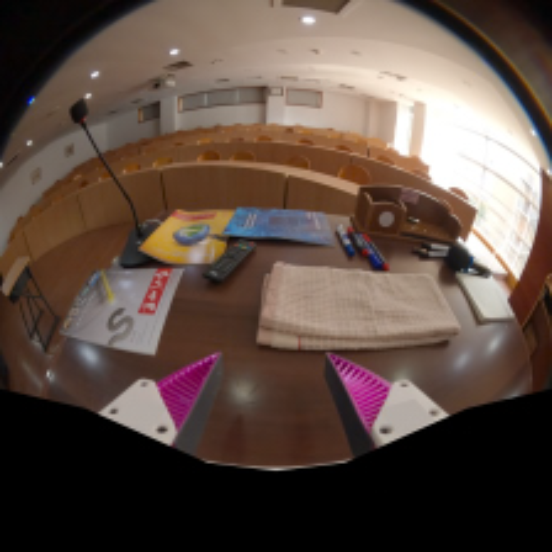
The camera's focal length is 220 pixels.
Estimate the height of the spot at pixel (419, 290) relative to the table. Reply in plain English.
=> Measured up from the table, the spot at pixel (419, 290) is at 2.1 centimeters.
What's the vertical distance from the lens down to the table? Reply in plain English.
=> The camera is 27.5 centimeters above the table.
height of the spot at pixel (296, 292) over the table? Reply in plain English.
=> Relative to the table, the height of the spot at pixel (296, 292) is 1.6 centimeters.
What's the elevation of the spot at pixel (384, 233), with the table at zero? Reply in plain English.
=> Measured up from the table, the spot at pixel (384, 233) is at 1.5 centimeters.
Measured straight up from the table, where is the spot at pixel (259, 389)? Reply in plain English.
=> Relative to the table, the height of the spot at pixel (259, 389) is 0.0 centimeters.
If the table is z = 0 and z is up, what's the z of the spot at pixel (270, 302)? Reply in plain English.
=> Measured up from the table, the spot at pixel (270, 302) is at 2.2 centimeters.
